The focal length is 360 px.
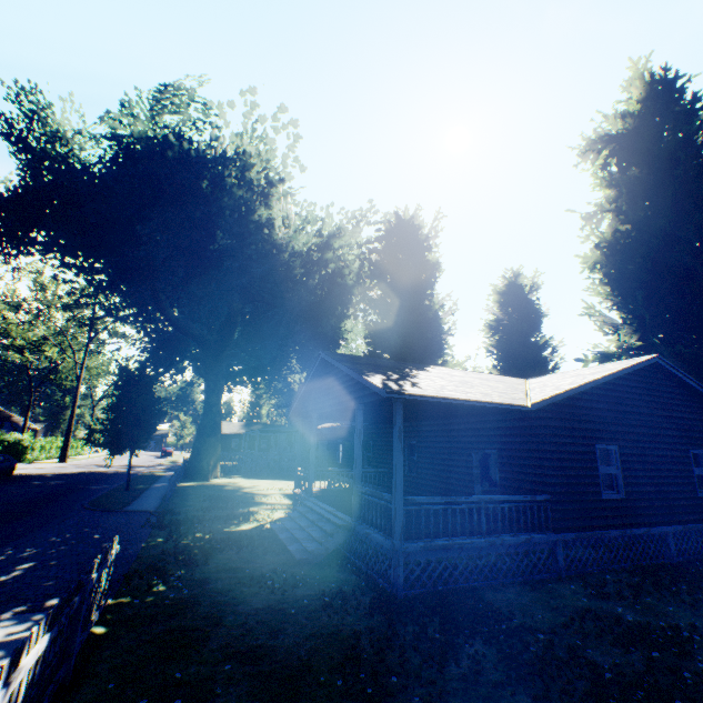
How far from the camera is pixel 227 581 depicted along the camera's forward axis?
842 cm

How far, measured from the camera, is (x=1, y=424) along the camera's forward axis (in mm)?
49999

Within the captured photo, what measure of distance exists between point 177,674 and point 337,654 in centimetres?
233

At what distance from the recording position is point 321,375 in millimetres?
15285

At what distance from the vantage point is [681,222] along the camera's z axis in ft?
56.8

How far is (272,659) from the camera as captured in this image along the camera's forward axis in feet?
18.0

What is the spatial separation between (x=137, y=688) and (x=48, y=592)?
4313mm

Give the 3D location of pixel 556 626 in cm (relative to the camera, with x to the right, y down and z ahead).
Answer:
(395, 530, 684)

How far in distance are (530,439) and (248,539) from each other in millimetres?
9833

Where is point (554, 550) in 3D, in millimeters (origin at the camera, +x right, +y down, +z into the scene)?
(5603, 5483, 9794)

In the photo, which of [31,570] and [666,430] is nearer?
[31,570]

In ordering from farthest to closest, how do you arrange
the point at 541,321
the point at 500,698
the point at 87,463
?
1. the point at 87,463
2. the point at 541,321
3. the point at 500,698

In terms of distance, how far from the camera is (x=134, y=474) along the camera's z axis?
103 ft

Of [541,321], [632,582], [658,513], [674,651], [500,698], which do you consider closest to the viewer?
[500,698]

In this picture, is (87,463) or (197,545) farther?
(87,463)

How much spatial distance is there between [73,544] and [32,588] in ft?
11.3

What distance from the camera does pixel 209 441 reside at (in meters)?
30.3

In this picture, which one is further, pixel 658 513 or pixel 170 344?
pixel 170 344

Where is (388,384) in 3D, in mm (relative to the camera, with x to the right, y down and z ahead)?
(929, 847, 9000)

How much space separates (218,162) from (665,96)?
26.0 metres

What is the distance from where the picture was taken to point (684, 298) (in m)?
17.5

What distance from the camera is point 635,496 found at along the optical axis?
37.3 ft

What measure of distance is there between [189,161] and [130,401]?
14.4 m
